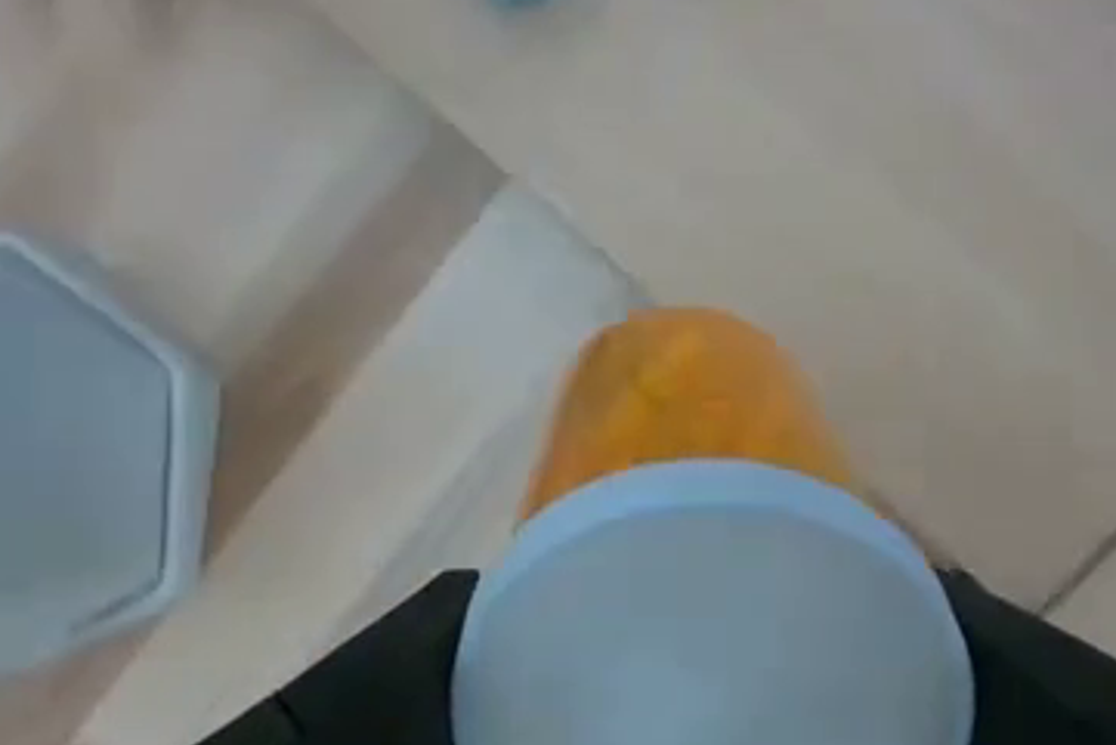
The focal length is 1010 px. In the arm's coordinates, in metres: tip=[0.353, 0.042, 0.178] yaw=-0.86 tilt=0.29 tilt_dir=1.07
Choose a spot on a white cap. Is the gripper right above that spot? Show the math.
White cap: at (718, 693)
Going straight down, the gripper lands at: (681, 617)
Gap right in the image ≈ 0.004 m
Gap up in the image ≈ 0.000 m
Image right, in the arm's axes = (cos(yaw), sin(yaw)) = (cos(-0.86), sin(-0.86)) = (0.652, -0.758)
Image up, in the arm's axes = (-sin(yaw), cos(yaw)) = (0.758, 0.652)
Move = gap right · image right + gap up · image up = 0.004 · (0.652, -0.758) + 0.000 · (0.758, 0.652) = (0.003, -0.003) m
Target = tip + move = (0.353, 0.042) + (0.003, -0.003) = (0.356, 0.039) m
Length of the move = √(0.003² + (-0.003)²) = 0.004 m
Lined up (within 0.02 m)? 0.004 < 0.02, so yes
